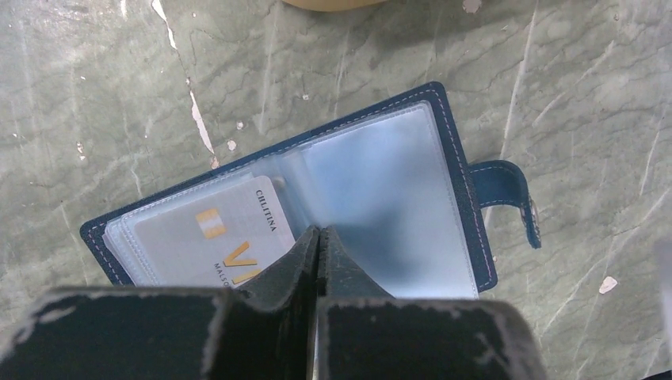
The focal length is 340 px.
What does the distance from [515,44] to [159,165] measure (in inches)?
6.12

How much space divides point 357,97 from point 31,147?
0.130 m

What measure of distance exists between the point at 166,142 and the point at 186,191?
0.069 ft

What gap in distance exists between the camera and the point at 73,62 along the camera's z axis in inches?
4.96

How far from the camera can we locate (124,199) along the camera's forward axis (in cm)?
14.1

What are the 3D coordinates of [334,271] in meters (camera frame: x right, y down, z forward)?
(0.000, 0.021, 0.092)

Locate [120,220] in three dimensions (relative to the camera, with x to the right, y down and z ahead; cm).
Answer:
(-8.9, 1.2, 14.1)

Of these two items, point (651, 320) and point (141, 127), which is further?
point (651, 320)

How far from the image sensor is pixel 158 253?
0.138m

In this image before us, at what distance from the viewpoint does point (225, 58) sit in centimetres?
13.1

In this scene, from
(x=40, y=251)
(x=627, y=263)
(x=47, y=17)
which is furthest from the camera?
(x=627, y=263)

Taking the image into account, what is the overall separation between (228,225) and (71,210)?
0.221 ft

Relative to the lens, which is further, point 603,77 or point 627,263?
point 627,263

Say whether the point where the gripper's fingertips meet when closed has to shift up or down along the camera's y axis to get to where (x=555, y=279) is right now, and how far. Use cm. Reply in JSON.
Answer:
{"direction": "down", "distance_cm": 2.8}

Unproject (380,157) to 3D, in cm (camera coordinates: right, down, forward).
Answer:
(1.9, -1.4, 14.0)

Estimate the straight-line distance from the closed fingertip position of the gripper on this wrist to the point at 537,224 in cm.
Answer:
10.6

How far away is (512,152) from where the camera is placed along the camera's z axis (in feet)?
0.505

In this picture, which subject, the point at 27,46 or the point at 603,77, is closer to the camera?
the point at 27,46

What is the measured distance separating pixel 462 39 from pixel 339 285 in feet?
0.371

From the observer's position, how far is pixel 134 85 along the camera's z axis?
130mm

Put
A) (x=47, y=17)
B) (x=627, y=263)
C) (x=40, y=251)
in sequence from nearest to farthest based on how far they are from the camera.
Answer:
(x=47, y=17) → (x=40, y=251) → (x=627, y=263)

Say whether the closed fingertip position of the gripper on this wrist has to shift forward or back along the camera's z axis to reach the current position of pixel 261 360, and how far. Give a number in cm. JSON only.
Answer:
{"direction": "back", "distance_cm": 10.2}

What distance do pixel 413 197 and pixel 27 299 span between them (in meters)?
0.174

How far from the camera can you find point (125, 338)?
0.031 m

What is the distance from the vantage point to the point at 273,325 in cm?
4.5

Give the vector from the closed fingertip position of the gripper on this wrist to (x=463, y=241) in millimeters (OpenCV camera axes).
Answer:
(65, 5, 6)

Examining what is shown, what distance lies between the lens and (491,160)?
15.4 centimetres
